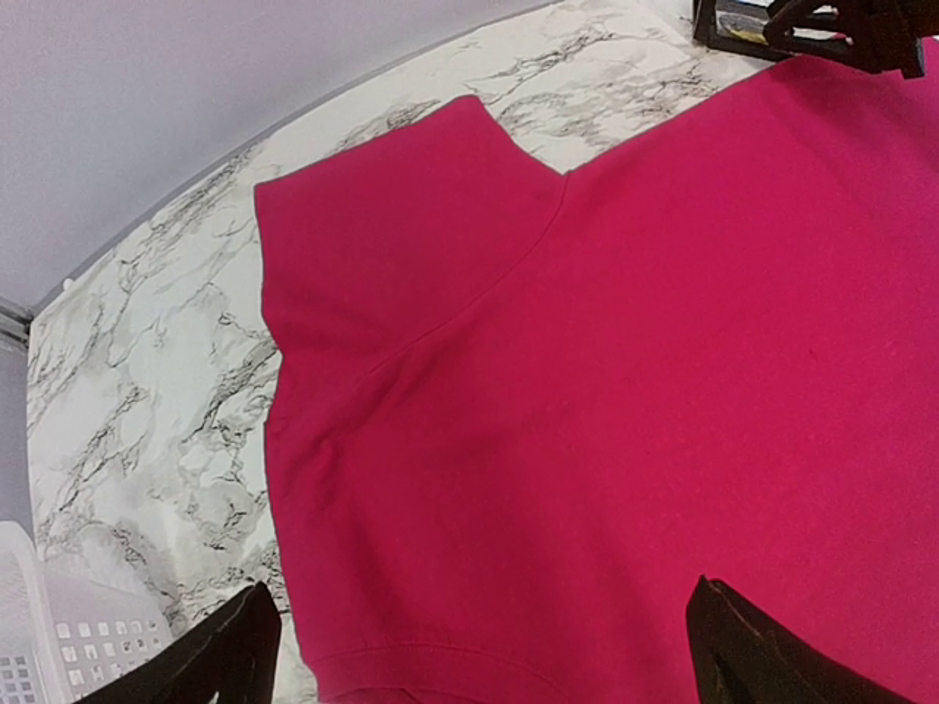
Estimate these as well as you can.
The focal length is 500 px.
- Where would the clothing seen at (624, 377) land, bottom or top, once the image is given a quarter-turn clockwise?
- Bottom
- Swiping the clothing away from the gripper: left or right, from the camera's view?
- Right
